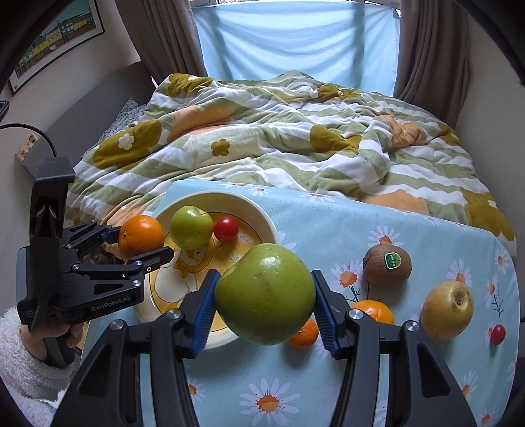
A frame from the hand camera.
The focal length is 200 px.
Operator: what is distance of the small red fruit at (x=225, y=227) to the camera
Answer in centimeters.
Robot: 24.0 cm
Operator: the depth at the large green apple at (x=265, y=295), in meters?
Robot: 0.081 m
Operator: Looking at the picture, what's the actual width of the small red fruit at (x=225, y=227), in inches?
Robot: 1.2 in
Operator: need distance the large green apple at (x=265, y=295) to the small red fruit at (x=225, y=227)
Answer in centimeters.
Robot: 16.7 cm
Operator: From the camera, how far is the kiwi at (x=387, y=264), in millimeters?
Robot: 182 mm
